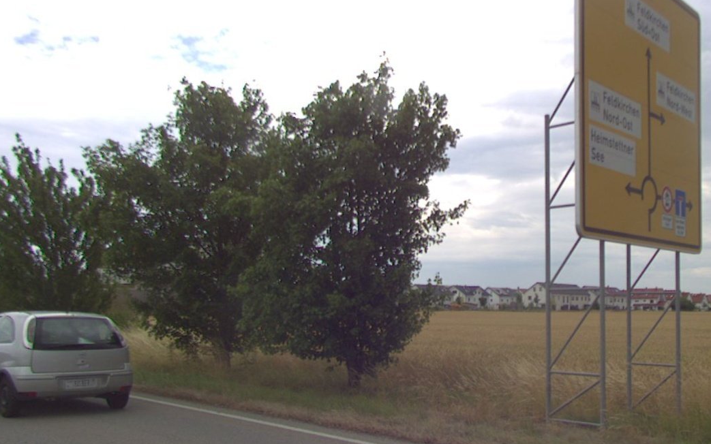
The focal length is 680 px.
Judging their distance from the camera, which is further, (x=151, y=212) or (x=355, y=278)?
(x=151, y=212)

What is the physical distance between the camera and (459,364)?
15.6m

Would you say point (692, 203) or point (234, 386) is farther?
point (234, 386)

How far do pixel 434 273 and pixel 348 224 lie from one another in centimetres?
205

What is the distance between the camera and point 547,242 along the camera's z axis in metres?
8.26

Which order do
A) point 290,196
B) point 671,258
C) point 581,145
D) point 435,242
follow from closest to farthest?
point 581,145
point 671,258
point 290,196
point 435,242

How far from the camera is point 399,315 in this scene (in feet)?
38.2

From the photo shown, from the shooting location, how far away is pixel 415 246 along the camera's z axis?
12214 millimetres

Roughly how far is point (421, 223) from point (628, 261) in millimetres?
4375

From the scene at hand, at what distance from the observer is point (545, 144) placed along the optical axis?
835 cm

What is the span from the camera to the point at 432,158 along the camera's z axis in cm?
1214

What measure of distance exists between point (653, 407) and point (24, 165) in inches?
812

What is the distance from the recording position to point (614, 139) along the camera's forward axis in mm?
7918

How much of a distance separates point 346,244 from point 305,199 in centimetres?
217

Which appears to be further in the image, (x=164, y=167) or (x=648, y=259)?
(x=164, y=167)

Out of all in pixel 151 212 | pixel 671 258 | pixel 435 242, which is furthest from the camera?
pixel 151 212

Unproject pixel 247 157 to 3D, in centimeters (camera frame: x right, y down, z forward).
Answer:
(-226, -131, 1516)

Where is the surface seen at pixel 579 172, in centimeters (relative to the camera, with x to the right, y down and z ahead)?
(245, -54, 732)

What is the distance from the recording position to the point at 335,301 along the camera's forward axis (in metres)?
11.0

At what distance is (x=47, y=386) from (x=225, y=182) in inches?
275

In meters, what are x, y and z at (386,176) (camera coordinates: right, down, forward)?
(0.56, -0.75, 11.79)

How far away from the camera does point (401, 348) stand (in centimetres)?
1166

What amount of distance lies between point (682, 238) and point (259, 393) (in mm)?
6953
